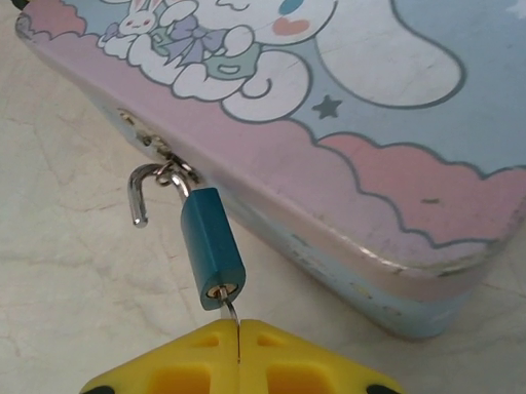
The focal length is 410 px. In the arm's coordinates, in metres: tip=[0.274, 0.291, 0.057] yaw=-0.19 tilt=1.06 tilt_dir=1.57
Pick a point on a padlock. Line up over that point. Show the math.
Padlock: at (218, 266)
Where the gripper would land: (284, 371)
Error right in the image ≈ -0.002 m
Error up in the image ≈ 0.015 m
Image right, in the arm's axes = (cos(yaw), sin(yaw)) = (cos(-0.19), sin(-0.19)) = (0.982, -0.189)
Image up, in the arm's axes = (-sin(yaw), cos(yaw)) = (0.189, 0.982)
Move = error right · image right + error up · image up = -0.002 · (0.982, -0.189) + 0.015 · (0.189, 0.982) = (0.001, 0.015) m
Goal = tip + move = (0.274, 0.291) + (0.001, 0.015) = (0.275, 0.306) m
Length of the move = √(0.001² + 0.015²) = 0.015 m
Already lined up (within 0.02 m)? 0.015 < 0.02, so yes
